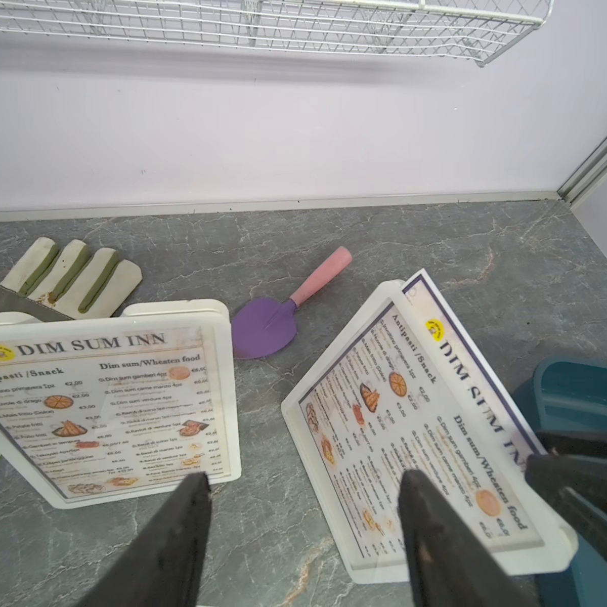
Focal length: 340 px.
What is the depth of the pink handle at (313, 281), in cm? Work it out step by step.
Actual span ≈ 10.2 cm
Opposite edges: (293, 300), (348, 251)
Span in pixels = sqrt((348 - 293)^2 + (300 - 251)^2) = 74 px
Depth = focal length * actual span / span in pixels = 340 * 10.2 / 74 = 46.9 cm
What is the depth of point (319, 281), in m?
0.47
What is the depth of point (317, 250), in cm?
52.4
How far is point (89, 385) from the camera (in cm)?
21.8
